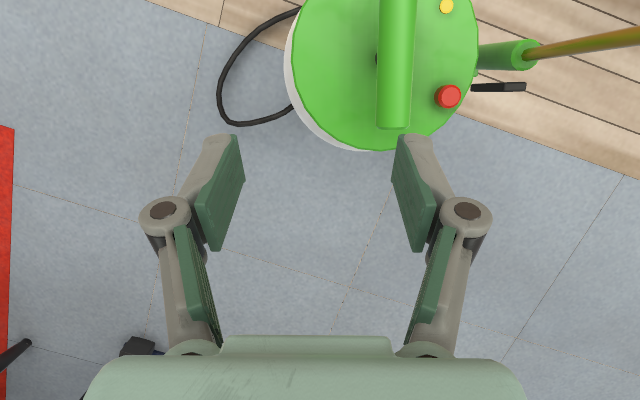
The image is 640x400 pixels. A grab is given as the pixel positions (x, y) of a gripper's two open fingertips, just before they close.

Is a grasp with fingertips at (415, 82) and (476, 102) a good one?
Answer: Yes

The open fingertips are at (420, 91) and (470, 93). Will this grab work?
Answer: Yes

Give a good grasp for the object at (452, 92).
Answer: [[440, 121], [448, 70]]

